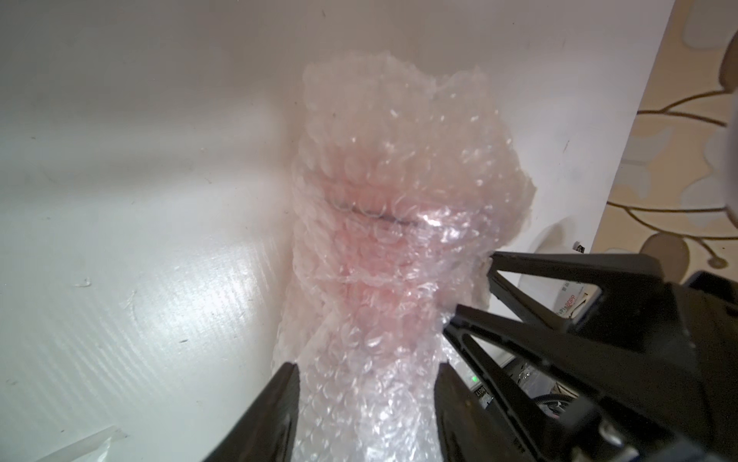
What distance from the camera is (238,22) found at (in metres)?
0.116

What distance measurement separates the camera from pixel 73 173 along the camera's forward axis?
0.105 m

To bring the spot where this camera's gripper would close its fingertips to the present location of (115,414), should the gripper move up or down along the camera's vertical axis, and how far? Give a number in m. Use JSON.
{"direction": "down", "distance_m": 0.047}

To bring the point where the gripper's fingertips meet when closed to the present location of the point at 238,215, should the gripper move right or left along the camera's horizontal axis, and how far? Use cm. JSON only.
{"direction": "left", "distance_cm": 7.1}

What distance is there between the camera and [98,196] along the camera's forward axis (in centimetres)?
11.1

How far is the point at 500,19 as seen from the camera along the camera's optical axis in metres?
0.192

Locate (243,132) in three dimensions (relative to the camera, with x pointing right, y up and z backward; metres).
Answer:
(-0.063, 0.046, -0.131)

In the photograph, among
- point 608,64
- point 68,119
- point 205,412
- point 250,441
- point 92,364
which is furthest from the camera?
point 608,64

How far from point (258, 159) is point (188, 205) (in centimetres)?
4.1

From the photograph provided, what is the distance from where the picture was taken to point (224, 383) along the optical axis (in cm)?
17.3

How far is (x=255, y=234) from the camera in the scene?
0.151 metres

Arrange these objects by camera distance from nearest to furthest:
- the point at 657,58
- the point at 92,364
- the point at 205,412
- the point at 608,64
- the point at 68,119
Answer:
the point at 68,119, the point at 92,364, the point at 205,412, the point at 608,64, the point at 657,58

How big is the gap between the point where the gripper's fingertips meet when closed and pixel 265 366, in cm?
12.4

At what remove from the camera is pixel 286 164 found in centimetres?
14.6

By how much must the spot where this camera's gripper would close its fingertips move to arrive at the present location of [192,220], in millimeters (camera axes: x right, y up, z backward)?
(-90, 55, -37)

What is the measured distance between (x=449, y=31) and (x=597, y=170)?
349 millimetres

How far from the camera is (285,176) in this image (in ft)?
0.487

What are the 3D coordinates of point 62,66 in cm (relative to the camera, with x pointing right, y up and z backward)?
(-11.3, 5.6, -9.5)

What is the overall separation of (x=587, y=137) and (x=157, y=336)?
463mm

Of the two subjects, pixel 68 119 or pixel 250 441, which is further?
pixel 68 119

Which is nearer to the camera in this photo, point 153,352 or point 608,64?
point 153,352

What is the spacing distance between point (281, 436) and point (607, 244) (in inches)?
24.69

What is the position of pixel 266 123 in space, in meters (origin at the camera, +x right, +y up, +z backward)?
(-0.053, 0.051, -0.135)

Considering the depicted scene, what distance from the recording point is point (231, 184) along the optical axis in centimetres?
13.6

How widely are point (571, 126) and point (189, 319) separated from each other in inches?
15.76

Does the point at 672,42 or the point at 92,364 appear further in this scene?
the point at 672,42

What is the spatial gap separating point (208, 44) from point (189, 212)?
0.073 meters
